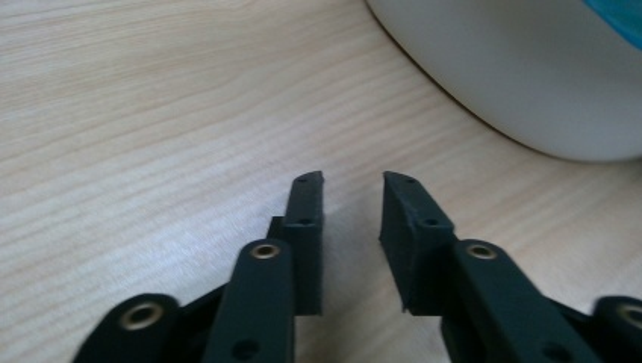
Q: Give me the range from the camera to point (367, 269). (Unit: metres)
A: ~0.107 metres
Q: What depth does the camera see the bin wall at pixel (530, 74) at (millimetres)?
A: ~110 millimetres
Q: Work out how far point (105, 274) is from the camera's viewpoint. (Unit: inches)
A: ~4.0 inches
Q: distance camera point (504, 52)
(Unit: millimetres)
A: ~113 millimetres
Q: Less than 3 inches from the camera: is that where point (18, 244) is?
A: No
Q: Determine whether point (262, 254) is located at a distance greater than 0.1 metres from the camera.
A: No
